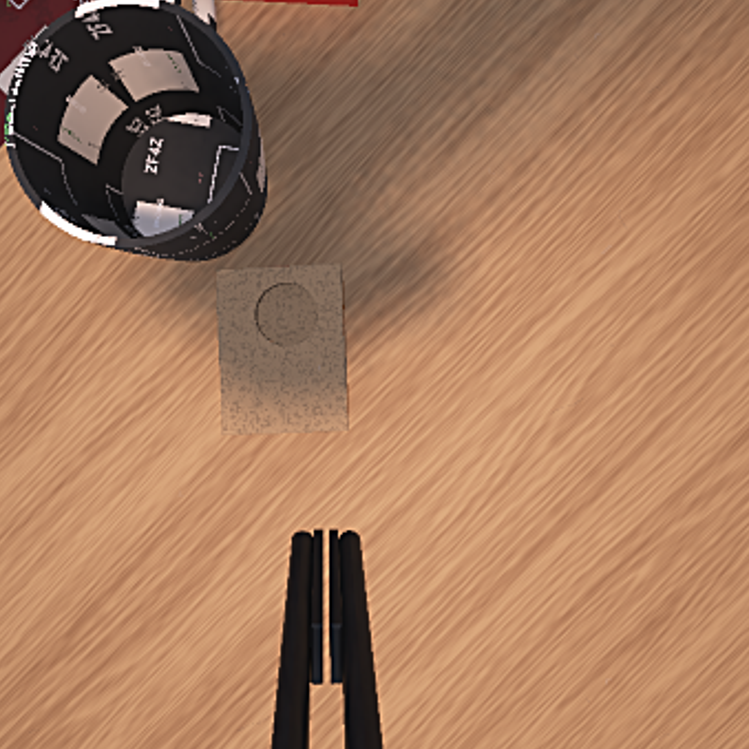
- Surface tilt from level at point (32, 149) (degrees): 88
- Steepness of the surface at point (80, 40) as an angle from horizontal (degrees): 88
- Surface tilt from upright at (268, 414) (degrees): 90
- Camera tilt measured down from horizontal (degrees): 86
